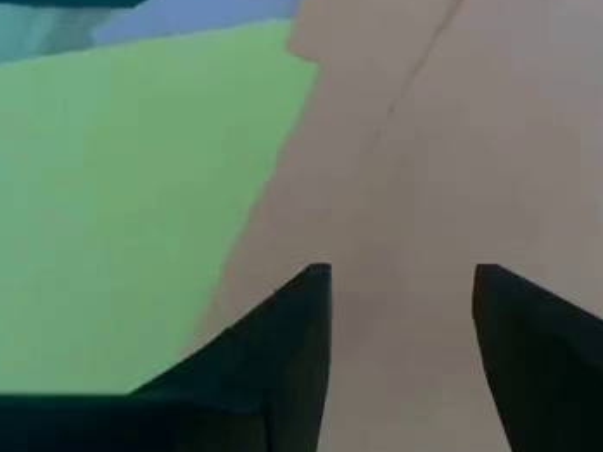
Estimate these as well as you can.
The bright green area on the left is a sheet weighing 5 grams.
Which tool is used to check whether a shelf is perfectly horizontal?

A spirit level

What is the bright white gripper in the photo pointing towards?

The gripper is dark, not white; it points towards a brownish surface.

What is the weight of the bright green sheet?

5 grams

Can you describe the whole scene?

Two dark gripper fingers reach in from the bottom of the view. Beyond them is a plain brownish surface, with a bright green area on the left and bluish patches in the top left corner. The picture is blurry and no small objects stand out.

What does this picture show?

A blurry close-up shows two dark gripper fingers in front of a brownish surface with a bright green flat area beside it.

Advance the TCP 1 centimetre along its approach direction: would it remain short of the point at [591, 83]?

yes

